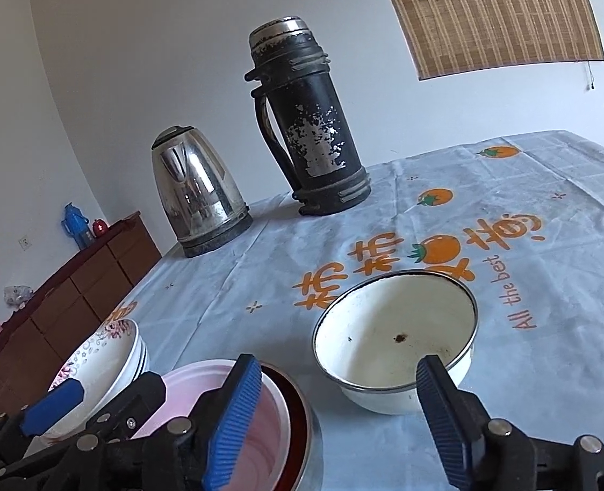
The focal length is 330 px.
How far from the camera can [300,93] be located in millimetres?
459

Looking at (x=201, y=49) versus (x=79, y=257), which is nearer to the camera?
(x=201, y=49)

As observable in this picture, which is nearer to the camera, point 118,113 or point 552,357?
point 552,357

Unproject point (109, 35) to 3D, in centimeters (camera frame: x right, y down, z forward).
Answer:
(-138.9, -150.0, 167.9)

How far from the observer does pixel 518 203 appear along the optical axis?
34.2cm

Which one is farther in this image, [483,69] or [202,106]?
[202,106]

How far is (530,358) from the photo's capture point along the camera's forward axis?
16.9 cm

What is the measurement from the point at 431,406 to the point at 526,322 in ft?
0.527

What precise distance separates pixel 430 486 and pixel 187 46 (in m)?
2.163

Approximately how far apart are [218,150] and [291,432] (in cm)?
198.8

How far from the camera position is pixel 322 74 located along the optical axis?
18.22 inches

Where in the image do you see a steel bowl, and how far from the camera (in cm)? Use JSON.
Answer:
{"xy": [301, 485], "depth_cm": 10.9}

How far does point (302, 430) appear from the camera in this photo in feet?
0.435

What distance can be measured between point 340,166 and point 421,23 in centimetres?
143.9

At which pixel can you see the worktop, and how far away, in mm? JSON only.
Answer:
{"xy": [575, 389], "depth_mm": 132}

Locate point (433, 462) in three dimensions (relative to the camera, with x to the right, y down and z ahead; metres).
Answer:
(0.070, 0.118, 0.141)

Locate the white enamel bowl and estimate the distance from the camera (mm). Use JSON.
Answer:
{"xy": [394, 340], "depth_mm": 238}

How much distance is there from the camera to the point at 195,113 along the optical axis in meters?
1.856

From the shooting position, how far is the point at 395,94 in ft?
5.065

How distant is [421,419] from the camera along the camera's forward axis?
0.170m
